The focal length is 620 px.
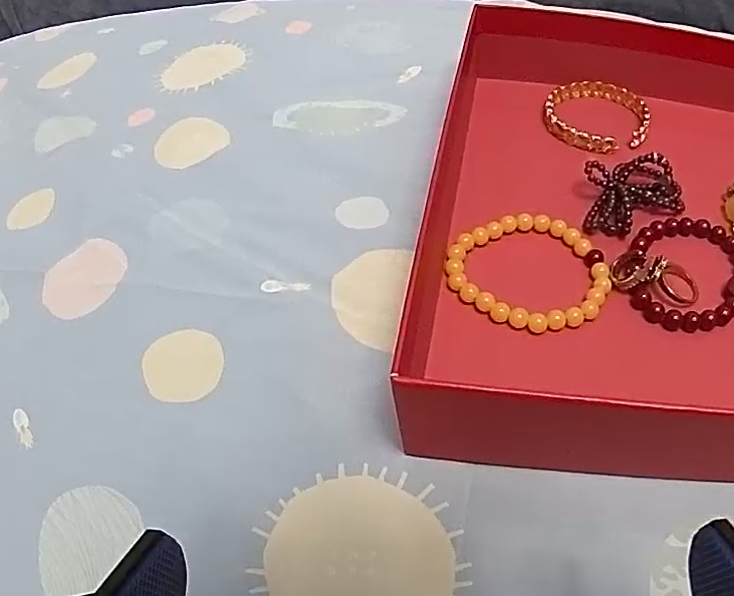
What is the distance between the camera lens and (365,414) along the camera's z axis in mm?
213

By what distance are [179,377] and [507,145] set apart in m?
0.190

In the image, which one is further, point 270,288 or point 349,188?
point 349,188

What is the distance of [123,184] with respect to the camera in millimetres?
317

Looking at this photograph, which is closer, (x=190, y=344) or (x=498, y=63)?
(x=190, y=344)

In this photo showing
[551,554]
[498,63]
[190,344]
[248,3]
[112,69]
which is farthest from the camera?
[248,3]

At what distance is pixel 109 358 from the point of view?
24.1 cm

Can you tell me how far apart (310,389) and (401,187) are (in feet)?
0.372

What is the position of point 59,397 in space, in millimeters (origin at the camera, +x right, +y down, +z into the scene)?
(-128, 38, 231)

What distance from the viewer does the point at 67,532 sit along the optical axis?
0.193 m

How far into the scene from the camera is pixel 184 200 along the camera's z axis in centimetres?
30.0

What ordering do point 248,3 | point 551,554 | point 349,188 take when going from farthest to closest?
point 248,3 → point 349,188 → point 551,554

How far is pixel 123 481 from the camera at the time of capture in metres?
0.205

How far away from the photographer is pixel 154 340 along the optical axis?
0.245 m

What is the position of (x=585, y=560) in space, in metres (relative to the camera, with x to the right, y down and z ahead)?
(0.067, 0.081, 0.171)

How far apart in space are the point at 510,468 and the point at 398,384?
0.192 ft

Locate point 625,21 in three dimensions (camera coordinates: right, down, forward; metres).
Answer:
(0.135, -0.153, 0.291)

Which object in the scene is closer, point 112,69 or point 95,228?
point 95,228

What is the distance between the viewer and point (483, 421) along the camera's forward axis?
172 millimetres

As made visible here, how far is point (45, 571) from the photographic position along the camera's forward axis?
0.184 meters

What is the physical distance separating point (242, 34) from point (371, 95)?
14.4 centimetres

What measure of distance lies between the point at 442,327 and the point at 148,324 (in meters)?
0.123

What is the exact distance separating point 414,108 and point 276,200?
0.319 ft
